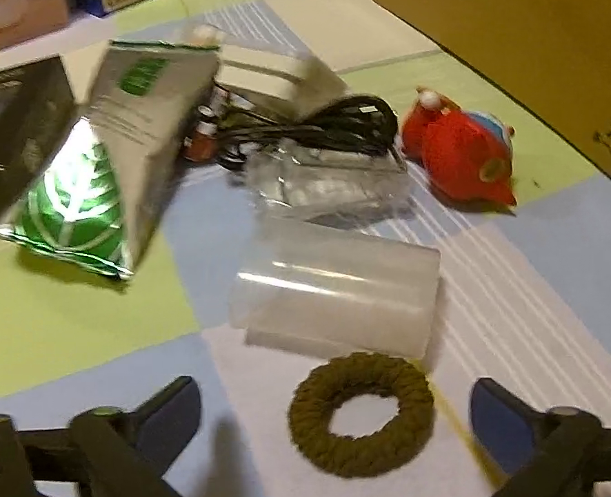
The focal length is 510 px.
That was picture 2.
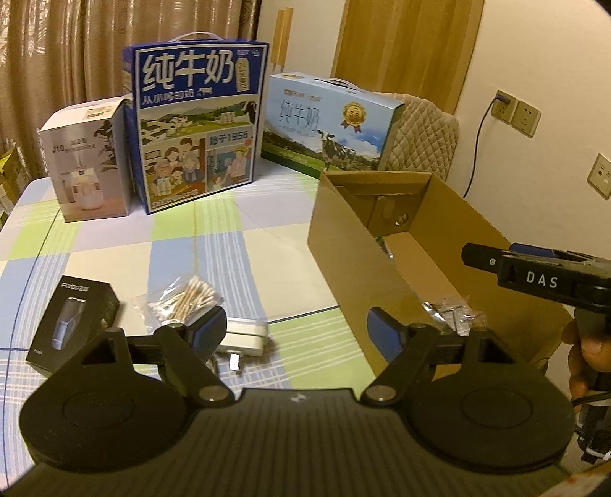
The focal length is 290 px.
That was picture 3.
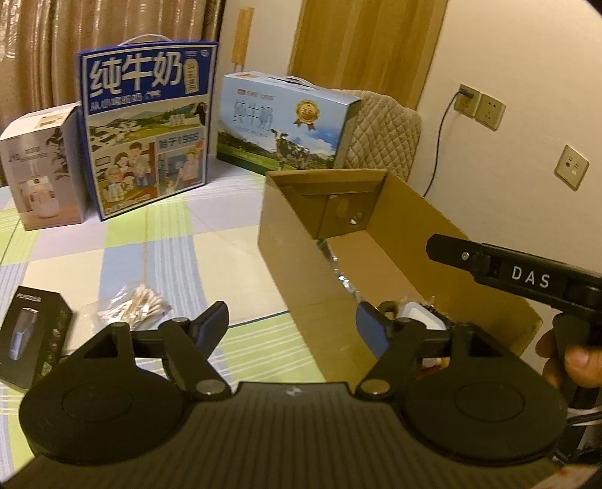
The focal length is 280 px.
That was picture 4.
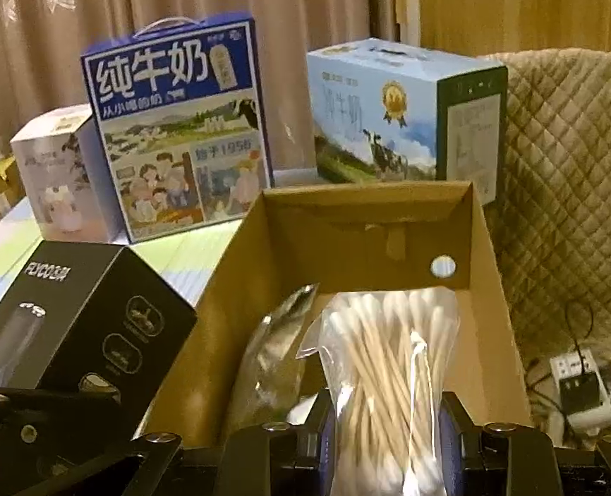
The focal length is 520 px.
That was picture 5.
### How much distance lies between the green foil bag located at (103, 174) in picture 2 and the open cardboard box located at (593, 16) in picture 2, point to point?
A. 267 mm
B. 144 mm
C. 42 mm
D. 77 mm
A

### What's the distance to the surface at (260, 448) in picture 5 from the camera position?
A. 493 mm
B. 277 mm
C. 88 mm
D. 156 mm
C

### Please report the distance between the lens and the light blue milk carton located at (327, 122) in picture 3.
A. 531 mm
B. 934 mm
A

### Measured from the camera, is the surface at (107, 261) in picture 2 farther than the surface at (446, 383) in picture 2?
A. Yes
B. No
A

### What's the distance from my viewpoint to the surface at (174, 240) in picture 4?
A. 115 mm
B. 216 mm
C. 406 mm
C

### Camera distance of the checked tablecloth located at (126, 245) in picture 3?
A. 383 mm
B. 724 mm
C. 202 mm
A

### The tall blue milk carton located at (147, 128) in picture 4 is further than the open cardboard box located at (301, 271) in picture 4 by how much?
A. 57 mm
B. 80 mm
B

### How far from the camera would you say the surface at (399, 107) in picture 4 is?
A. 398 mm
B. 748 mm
B

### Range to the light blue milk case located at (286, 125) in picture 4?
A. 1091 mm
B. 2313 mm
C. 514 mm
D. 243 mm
C

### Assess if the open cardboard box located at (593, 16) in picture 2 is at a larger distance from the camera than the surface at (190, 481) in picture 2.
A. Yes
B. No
A

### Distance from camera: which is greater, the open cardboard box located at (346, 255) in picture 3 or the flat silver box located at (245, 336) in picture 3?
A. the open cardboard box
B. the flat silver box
A

